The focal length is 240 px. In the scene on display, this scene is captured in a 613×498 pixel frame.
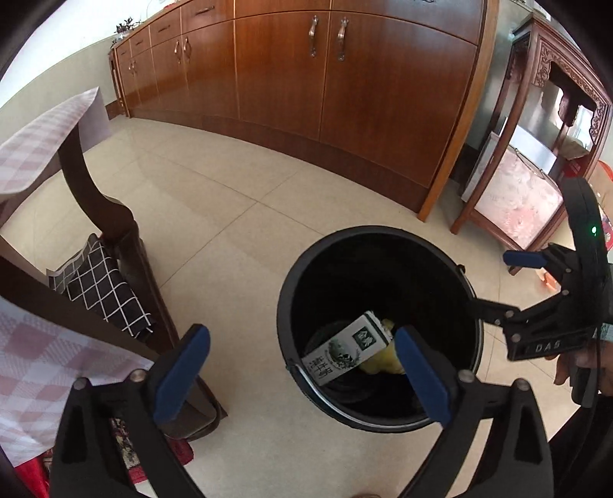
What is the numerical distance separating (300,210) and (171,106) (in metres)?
1.105

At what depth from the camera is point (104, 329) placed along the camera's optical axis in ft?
0.459

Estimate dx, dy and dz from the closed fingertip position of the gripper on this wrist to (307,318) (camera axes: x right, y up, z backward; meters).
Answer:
(0.013, -0.056, -0.235)

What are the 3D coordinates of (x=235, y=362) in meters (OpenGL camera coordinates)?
(-0.123, -0.194, -0.405)

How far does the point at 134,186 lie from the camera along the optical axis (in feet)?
2.383

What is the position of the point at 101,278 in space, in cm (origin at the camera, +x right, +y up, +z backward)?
(-40.6, -3.6, -35.2)

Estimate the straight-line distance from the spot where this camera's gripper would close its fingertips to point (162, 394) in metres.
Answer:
0.085

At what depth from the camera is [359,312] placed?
1.424 feet

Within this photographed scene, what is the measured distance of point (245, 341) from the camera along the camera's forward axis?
43.2cm

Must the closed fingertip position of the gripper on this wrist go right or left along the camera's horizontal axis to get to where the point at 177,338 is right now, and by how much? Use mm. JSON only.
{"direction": "left", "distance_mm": 207}

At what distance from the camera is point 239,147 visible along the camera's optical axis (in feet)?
2.867

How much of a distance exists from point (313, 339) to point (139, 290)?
353mm

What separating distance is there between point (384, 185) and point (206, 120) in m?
0.889

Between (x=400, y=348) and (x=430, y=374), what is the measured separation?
28 millimetres

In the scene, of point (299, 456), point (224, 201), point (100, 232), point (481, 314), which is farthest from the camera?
point (224, 201)

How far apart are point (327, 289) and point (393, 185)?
48.1 centimetres

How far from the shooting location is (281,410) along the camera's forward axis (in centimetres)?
35.8

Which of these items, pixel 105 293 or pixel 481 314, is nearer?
pixel 481 314

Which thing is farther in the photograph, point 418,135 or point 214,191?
point 214,191

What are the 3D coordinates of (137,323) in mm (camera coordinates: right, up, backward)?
(-276, -107, -320)

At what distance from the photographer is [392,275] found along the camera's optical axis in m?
0.343

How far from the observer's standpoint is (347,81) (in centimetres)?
49.2

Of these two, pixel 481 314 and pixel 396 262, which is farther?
pixel 396 262

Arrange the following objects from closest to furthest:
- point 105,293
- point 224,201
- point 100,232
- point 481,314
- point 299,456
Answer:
point 481,314 → point 299,456 → point 105,293 → point 100,232 → point 224,201

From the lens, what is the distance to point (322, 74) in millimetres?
512

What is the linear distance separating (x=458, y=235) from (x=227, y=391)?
2.558ft

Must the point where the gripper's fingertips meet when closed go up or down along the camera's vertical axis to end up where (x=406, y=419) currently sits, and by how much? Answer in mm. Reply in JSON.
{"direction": "down", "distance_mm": 106}
